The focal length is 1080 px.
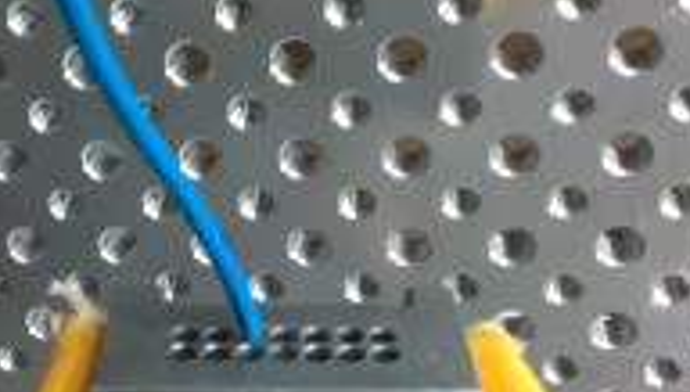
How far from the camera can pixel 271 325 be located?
10.9 centimetres

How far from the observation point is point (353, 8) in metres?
0.20

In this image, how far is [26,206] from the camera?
21.9 centimetres

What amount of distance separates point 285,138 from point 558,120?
0.166ft

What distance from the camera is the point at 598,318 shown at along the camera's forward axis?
0.22 m

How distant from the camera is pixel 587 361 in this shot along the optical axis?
227mm

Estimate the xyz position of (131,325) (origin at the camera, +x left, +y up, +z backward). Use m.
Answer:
(0.022, -0.013, -0.110)

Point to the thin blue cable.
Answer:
[106, 44]

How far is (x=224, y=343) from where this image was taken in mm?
108

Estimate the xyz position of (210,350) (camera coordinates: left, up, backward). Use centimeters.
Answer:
(1.3, -1.5, -10.7)

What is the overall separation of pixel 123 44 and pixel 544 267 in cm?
9.3

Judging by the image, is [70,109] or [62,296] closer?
[70,109]

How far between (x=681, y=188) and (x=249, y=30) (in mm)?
86

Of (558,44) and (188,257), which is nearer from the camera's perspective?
(558,44)

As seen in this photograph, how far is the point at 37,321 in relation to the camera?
236 mm

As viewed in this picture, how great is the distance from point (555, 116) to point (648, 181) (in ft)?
0.07

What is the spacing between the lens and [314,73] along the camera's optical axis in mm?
199

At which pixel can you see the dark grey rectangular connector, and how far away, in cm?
(285, 368), 10.4 cm

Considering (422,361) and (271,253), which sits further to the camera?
(271,253)
